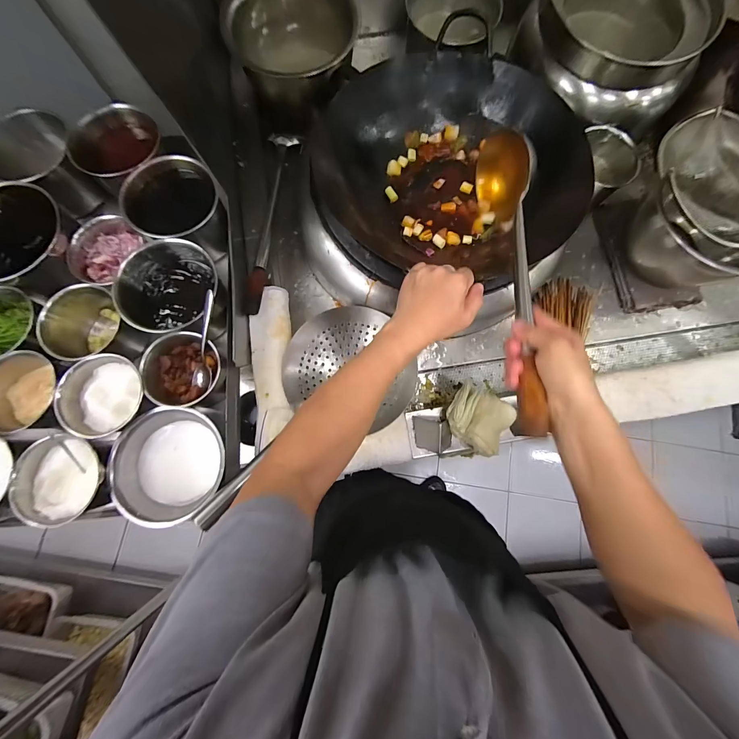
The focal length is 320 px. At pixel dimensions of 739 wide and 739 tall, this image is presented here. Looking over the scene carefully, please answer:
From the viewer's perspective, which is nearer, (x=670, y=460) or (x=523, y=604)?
(x=523, y=604)

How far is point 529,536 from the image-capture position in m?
1.225

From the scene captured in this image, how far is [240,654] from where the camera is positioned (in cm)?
18.5

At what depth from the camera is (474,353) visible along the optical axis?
645mm

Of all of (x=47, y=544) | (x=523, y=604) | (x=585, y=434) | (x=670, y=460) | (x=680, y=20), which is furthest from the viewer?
(x=670, y=460)

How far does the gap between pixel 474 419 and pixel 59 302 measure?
27.36 inches

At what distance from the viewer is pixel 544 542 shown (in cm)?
119.8

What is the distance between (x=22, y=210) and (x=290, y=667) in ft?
2.262

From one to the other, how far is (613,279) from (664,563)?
575 mm

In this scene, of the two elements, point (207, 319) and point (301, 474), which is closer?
point (301, 474)

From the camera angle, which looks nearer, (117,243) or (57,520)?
(57,520)

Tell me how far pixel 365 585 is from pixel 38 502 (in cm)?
53.4

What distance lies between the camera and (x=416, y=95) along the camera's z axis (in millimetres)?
577

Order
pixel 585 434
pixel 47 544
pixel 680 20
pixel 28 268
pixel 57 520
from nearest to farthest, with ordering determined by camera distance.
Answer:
pixel 585 434
pixel 57 520
pixel 28 268
pixel 680 20
pixel 47 544

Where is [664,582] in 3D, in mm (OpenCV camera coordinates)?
(263, 190, 284)

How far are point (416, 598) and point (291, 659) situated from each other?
95 mm

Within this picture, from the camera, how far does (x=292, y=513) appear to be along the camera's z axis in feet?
0.913

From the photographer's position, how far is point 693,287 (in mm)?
634

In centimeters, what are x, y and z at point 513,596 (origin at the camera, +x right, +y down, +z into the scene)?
(12.5, 19.8, 27.7)

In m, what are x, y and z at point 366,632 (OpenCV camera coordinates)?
(-0.002, 0.166, 0.202)

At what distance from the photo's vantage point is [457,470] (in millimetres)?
1291

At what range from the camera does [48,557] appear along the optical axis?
1.216 metres

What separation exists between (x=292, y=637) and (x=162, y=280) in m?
0.560
